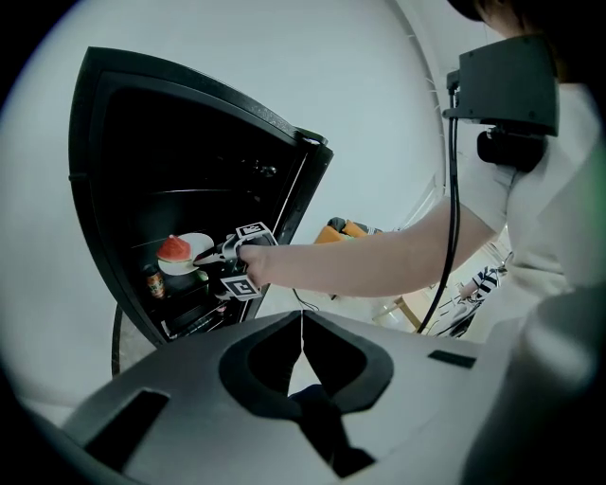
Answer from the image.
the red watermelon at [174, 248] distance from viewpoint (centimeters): 28.9
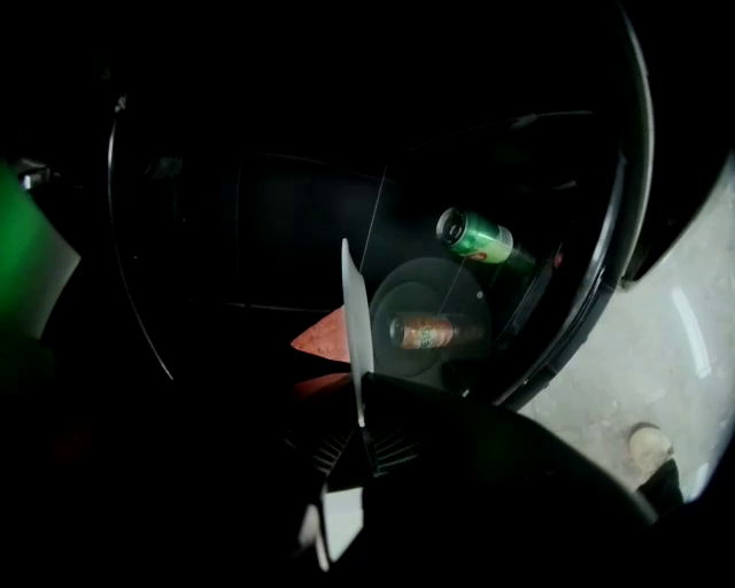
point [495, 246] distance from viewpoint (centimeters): 20.6
